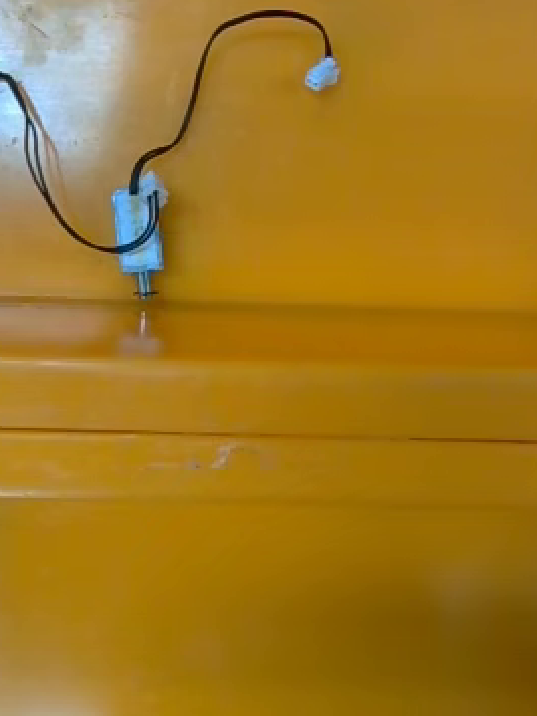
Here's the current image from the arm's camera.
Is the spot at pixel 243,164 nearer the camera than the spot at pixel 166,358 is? no
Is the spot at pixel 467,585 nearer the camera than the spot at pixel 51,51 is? no
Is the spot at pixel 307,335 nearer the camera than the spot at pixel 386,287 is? yes
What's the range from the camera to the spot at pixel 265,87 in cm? 21.4 cm
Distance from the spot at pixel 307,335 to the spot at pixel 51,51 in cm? 9.8 cm
